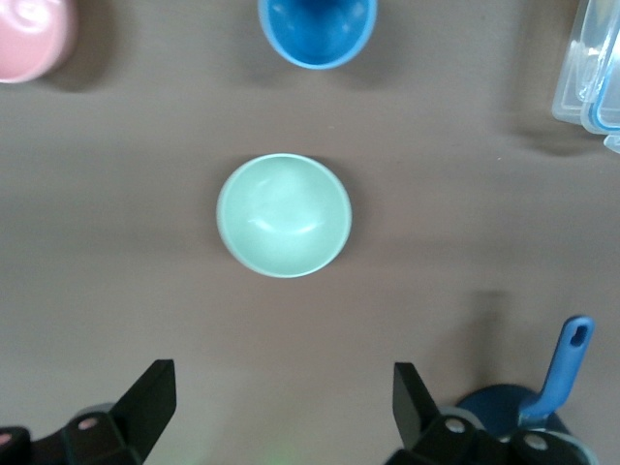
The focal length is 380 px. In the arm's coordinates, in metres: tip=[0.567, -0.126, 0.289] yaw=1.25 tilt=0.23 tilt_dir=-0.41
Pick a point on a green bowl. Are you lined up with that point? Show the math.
Green bowl: at (283, 203)
Going straight down, the gripper lands at: (305, 202)
Offset right in the image ≈ -0.024 m
Offset up in the image ≈ -0.003 m
Image right, in the arm's axes = (cos(yaw), sin(yaw)) = (cos(1.25), sin(1.25)) = (0.315, 0.949)
Image up, in the arm's axes = (-sin(yaw), cos(yaw)) = (-0.949, 0.315)
Move = offset right · image right + offset up · image up = -0.024 · (0.315, 0.949) + (-0.003) · (-0.949, 0.315) = (-0.005, -0.024) m
New position = tip + move = (0.567, -0.126) + (-0.005, -0.024) = (0.562, -0.150) m
Distance to move = √((-0.005)² + (-0.024)²) = 0.025 m
Lined up (within 0.02 m)? 0.025 ≥ 0.02, so no
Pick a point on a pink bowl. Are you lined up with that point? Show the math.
Pink bowl: at (37, 28)
Going straight down, the gripper lands at: (305, 202)
Offset right in the image ≈ -0.257 m
Offset up in the image ≈ 0.180 m
Image right, in the arm's axes = (cos(yaw), sin(yaw)) = (cos(1.25), sin(1.25)) = (0.315, 0.949)
Image up, in the arm's axes = (-sin(yaw), cos(yaw)) = (-0.949, 0.315)
Move = offset right · image right + offset up · image up = -0.257 · (0.315, 0.949) + 0.180 · (-0.949, 0.315) = (-0.252, -0.187) m
New position = tip + move = (0.567, -0.126) + (-0.252, -0.187) = (0.315, -0.313) m
Distance to move = √((-0.252)² + (-0.187)²) = 0.314 m
Lined up (within 0.02 m)? 0.314 ≥ 0.02, so no
